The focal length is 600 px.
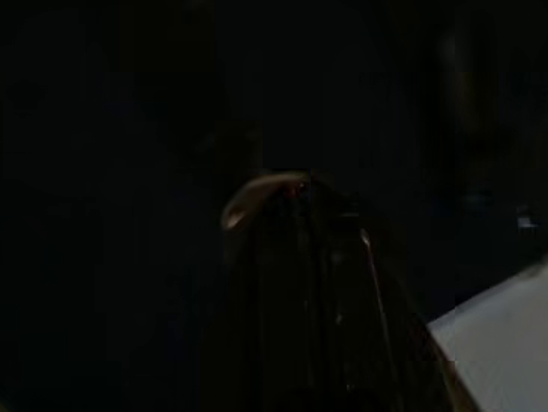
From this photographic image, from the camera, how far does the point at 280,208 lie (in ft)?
0.310

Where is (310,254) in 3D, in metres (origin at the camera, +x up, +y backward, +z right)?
(-0.007, -0.085, 0.005)

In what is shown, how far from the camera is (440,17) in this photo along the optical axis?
62.9cm

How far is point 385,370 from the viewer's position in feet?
0.233

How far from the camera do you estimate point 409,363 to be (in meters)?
0.071

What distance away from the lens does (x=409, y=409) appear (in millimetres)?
68

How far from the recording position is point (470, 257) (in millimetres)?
721

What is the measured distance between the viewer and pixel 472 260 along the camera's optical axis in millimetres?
724

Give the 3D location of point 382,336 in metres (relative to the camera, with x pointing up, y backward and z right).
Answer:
(-0.015, -0.074, 0.013)

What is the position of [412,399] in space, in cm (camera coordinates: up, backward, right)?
(-2.1, -6.9, 1.5)

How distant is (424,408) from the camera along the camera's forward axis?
2.68 inches

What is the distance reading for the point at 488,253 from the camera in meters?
0.725
